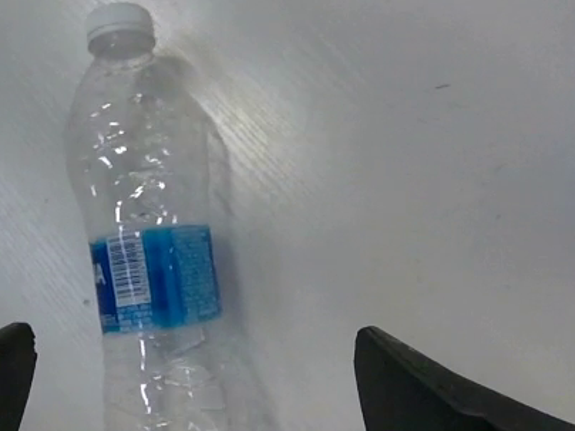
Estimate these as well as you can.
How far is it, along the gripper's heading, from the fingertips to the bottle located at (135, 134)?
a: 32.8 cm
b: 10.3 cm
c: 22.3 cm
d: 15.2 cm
d
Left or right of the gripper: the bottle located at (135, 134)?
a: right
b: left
b
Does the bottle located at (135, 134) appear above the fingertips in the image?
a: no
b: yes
b
